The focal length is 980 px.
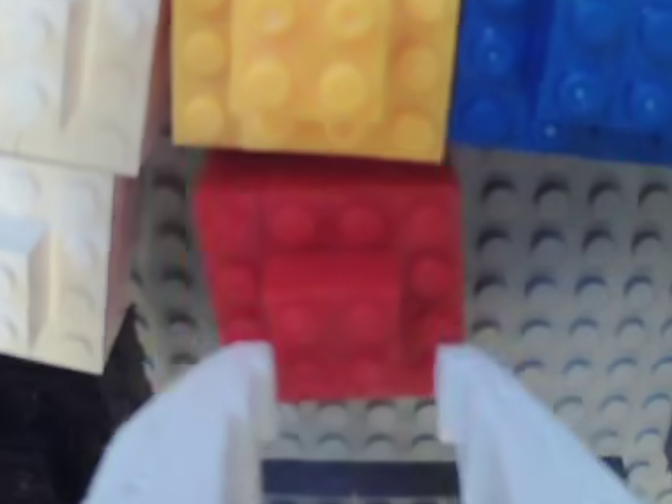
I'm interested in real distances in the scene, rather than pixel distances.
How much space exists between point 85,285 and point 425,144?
1.93 inches

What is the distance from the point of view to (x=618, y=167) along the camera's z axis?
0.454 feet

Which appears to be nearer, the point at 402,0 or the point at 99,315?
the point at 402,0

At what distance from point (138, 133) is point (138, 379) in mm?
53

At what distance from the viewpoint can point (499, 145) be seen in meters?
0.114

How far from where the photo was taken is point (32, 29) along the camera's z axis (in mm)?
101

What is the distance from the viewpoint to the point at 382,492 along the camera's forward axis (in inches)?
6.39

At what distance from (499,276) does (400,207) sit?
0.121 feet

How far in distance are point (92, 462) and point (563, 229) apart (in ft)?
0.265

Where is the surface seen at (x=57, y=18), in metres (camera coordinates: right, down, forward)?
(-0.031, -0.025, 0.101)

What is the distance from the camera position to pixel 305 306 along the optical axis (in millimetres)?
114

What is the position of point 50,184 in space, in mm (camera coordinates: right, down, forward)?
(-36, -8, 119)

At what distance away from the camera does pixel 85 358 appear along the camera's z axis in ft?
0.436

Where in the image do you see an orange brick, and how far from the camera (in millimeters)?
(317, 20), 101 millimeters

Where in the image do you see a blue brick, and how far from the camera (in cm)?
(591, 11), 9.3 cm

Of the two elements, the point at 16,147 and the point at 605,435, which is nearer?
the point at 16,147

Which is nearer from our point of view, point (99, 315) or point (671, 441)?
point (99, 315)

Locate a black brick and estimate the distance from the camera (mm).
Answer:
[16, 418], 138 mm

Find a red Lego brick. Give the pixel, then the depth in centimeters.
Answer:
(335, 267), 11.7 centimeters

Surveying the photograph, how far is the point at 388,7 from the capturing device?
10.1cm

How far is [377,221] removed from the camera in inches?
4.63
